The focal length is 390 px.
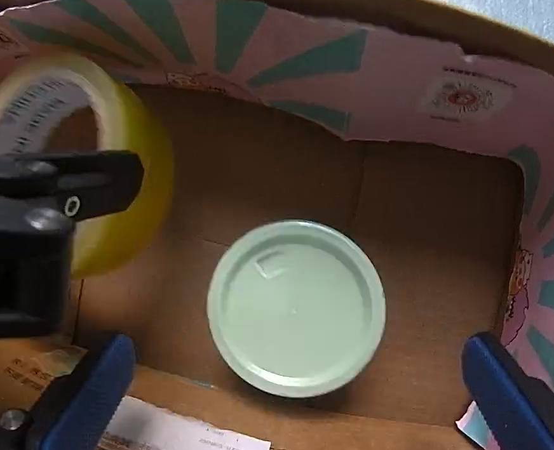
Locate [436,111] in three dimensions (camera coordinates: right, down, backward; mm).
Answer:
(61, -44, -136)

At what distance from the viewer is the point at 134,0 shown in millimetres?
115

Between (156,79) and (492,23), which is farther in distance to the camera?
(156,79)

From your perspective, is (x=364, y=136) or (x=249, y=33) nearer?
(x=249, y=33)

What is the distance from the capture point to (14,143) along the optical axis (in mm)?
150

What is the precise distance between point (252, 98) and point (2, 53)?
152 millimetres

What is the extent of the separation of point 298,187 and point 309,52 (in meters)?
0.073

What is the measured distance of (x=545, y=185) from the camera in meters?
0.142

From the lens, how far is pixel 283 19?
4.28 inches

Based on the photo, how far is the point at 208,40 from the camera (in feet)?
0.439

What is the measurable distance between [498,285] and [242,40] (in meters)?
0.159

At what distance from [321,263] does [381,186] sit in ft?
0.185

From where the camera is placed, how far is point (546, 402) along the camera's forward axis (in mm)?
70

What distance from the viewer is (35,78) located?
130 millimetres

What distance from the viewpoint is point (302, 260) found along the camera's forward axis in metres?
0.146

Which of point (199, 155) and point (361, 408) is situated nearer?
point (361, 408)

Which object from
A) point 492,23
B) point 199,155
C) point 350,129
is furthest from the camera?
point 199,155

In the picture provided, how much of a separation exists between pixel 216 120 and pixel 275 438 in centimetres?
15.0

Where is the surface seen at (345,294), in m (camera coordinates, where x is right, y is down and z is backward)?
(0.025, 0.026, -0.142)

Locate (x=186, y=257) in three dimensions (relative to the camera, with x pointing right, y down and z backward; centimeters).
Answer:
(-4.5, 1.6, -19.0)

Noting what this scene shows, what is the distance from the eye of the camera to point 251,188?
0.187m

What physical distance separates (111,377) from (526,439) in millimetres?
110

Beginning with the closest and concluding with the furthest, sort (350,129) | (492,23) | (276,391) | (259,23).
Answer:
1. (492,23)
2. (259,23)
3. (276,391)
4. (350,129)
